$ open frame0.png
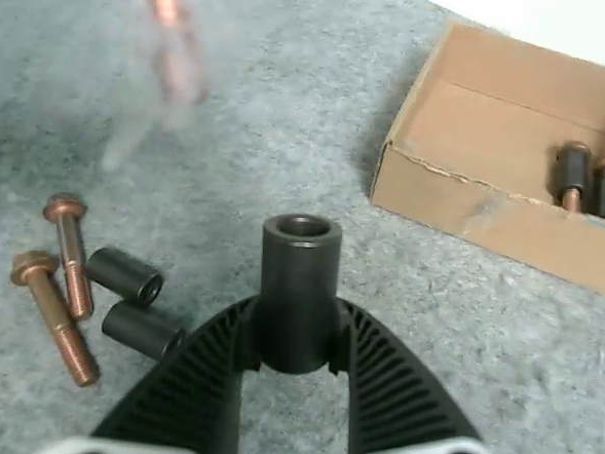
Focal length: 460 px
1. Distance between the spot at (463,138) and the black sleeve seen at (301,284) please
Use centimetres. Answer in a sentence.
The Euclidean distance from the spot at (463,138) to the black sleeve seen at (301,284) measures 26.5 cm.
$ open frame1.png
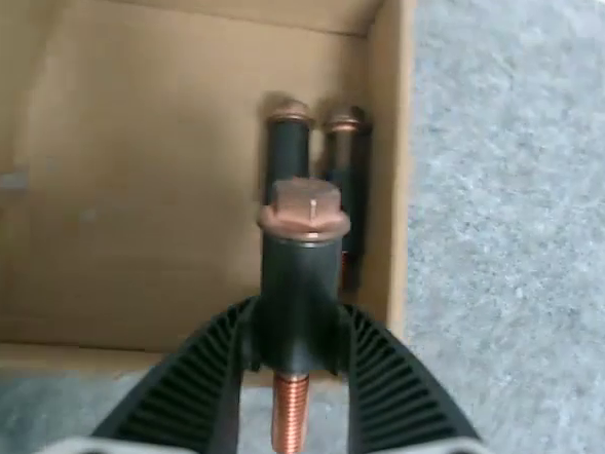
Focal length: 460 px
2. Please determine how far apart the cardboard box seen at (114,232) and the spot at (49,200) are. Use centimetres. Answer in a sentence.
The vector from the cardboard box seen at (114,232) to the spot at (49,200) has a length of 2.8 cm.
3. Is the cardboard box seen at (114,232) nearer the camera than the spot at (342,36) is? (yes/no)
Yes.
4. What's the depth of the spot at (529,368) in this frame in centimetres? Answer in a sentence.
The spot at (529,368) is at a depth of 19.0 cm.
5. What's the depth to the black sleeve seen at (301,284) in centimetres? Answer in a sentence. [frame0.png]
Measured from the camera, the black sleeve seen at (301,284) is 9.6 cm away.
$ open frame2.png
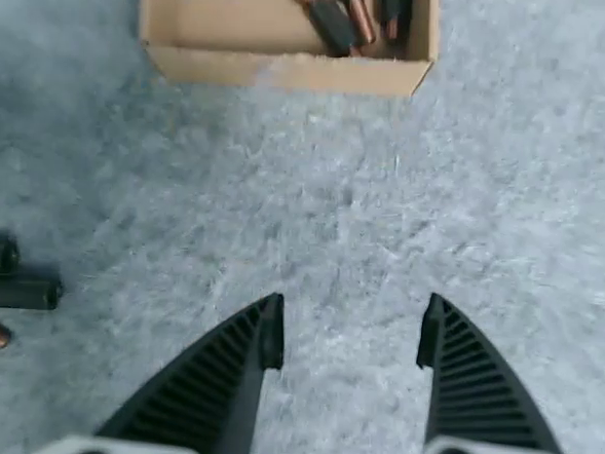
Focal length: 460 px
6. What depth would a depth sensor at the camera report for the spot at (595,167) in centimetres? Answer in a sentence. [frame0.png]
The spot at (595,167) has a depth from the camera of 30.0 cm.
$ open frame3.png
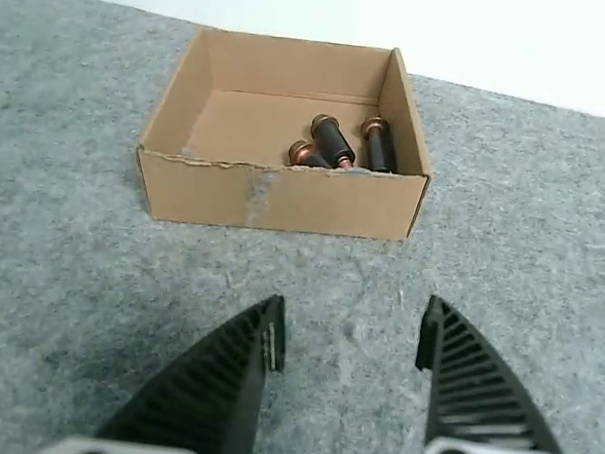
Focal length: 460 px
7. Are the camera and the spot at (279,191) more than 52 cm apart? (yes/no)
No.
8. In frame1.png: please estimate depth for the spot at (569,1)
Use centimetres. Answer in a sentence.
In camera coordinates, the spot at (569,1) has a depth of 23.7 cm.
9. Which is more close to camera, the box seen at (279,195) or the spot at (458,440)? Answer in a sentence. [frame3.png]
In the comparison between the box seen at (279,195) and the spot at (458,440), the closer to the camera is the spot at (458,440).
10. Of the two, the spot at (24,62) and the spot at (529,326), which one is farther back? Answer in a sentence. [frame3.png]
For the spot at (24,62) versus the spot at (529,326), the deeper object is the spot at (24,62).
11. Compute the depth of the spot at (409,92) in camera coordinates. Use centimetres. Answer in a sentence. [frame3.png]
The spot at (409,92) lies at roughly 29.5 cm from the camera.
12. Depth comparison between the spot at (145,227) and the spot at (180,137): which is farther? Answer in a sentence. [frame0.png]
Of the spot at (145,227) and the spot at (180,137), the one with the larger depth is the spot at (180,137).
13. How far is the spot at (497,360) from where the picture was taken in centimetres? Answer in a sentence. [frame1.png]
The distance between the lens and the spot at (497,360) is 19.0 cm.
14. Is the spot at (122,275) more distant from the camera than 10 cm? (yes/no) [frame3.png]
Yes.
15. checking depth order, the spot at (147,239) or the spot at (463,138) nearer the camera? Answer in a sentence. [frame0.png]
Weighing the spot at (147,239) against the spot at (463,138) for camera distance, the nearer is the spot at (147,239).
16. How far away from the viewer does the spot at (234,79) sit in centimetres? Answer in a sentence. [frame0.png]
The spot at (234,79) sits 34.9 cm from the camera.
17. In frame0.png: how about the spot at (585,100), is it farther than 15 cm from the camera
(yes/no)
Yes.
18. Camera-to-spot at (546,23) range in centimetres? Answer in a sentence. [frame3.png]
The camera sees the spot at (546,23) at a depth of 36.7 cm.
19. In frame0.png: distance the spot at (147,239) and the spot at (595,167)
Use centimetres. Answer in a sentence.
Measured point to point, the spot at (147,239) and the spot at (595,167) are 28.6 cm apart.
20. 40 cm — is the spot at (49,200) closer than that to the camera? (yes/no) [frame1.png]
Yes.
